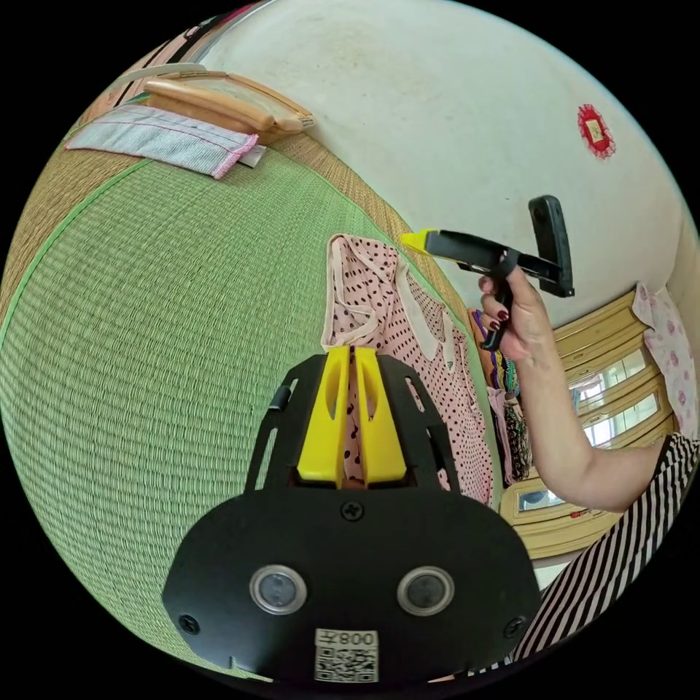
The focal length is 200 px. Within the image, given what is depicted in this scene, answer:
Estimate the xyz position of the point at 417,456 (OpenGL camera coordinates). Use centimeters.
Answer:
(2.2, -3.6, -6.6)

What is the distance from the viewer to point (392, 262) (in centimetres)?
37.8

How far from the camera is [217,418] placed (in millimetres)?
123

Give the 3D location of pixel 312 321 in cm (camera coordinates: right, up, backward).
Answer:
(-4.6, 3.9, -22.2)

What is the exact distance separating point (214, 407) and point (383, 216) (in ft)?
2.296

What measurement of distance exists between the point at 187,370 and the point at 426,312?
52.7 cm

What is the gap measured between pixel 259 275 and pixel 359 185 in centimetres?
58.4

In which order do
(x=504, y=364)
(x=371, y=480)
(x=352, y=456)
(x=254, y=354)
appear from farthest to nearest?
(x=504, y=364), (x=352, y=456), (x=254, y=354), (x=371, y=480)

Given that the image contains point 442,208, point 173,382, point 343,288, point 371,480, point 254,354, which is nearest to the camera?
point 371,480

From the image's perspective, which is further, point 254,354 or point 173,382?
point 254,354

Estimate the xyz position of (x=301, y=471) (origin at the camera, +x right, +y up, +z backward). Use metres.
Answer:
(-0.018, -0.039, -0.062)

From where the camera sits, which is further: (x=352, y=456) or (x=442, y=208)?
(x=442, y=208)

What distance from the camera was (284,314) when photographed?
197 millimetres

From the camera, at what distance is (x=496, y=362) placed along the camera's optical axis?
93.9 centimetres

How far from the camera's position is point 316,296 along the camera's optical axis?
0.785 ft

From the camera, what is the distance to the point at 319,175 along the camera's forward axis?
1.173ft

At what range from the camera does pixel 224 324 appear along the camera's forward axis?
0.148 metres

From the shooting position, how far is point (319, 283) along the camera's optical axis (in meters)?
0.251

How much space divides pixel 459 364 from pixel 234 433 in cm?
62.1

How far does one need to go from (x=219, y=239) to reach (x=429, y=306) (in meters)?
0.536

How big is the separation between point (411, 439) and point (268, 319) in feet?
0.539

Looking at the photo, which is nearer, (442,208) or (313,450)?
(313,450)

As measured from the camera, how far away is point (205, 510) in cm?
9.1
